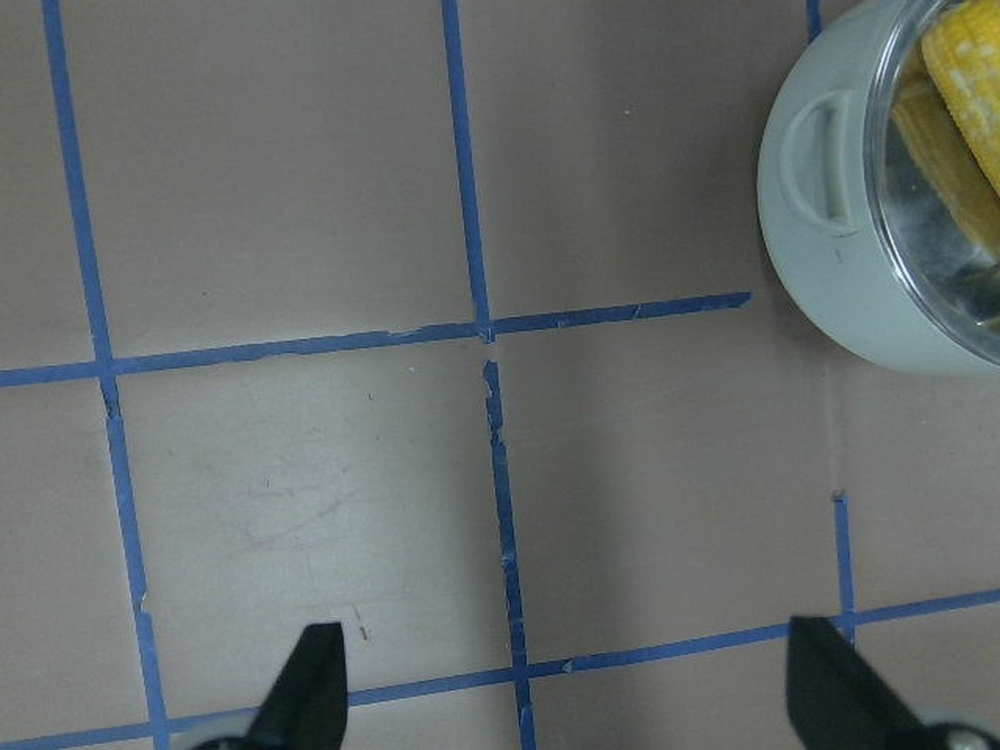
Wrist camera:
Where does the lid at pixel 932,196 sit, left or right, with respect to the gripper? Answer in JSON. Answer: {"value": "right"}
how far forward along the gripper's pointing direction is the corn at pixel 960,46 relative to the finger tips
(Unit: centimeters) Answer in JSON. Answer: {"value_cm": 27.0}
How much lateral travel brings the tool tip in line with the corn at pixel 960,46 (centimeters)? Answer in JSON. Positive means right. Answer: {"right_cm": 24.6}
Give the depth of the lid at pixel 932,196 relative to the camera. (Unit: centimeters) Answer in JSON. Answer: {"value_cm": 46.1}
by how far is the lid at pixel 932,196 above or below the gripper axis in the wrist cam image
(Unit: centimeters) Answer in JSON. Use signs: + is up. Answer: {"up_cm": 14.1}
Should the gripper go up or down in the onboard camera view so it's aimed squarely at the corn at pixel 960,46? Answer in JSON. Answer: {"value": "up"}
